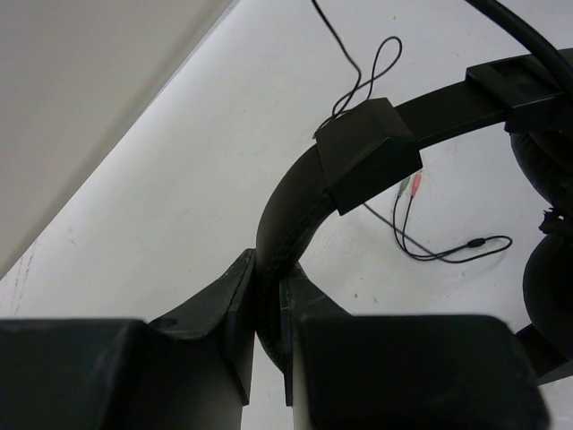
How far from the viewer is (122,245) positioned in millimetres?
578

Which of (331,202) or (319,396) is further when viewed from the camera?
(331,202)

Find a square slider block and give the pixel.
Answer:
(366,148)

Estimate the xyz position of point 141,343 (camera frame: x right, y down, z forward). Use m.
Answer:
(-0.015, 0.013, 0.036)

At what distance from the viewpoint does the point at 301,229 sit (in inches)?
4.04

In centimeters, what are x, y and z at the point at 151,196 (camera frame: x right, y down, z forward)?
(-23.1, -4.0, 58.9)

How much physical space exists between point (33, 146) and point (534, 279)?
64.0 centimetres

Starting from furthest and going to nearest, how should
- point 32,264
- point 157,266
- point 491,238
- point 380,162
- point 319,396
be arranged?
point 32,264
point 157,266
point 491,238
point 380,162
point 319,396

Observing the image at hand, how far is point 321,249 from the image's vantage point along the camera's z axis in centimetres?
51.0

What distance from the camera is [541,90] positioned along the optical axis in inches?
3.66

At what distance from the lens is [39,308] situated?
581 mm

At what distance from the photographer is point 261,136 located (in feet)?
1.882

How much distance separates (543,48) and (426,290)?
0.415 m

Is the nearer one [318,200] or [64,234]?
[318,200]

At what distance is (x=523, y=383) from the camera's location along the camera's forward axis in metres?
0.033

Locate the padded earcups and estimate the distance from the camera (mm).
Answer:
(548, 175), 110 mm

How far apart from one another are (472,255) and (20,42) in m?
0.648

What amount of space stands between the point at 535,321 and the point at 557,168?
9.5 centimetres

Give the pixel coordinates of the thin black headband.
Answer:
[295, 197]

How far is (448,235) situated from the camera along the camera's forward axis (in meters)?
0.479
